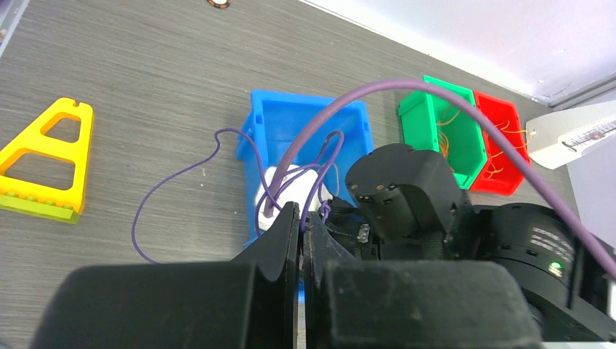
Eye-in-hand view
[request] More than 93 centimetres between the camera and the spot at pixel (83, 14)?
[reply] no
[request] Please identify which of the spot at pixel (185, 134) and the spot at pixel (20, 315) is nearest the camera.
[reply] the spot at pixel (20, 315)
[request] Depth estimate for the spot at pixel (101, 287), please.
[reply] 3.2 centimetres
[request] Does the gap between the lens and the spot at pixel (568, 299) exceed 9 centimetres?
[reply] yes
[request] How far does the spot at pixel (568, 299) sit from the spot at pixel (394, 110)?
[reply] 46.1 centimetres
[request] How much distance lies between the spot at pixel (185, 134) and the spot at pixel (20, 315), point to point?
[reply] 25.1 centimetres
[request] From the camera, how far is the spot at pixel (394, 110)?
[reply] 59.4 centimetres
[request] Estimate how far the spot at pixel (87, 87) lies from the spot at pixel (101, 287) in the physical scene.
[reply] 45.1 centimetres
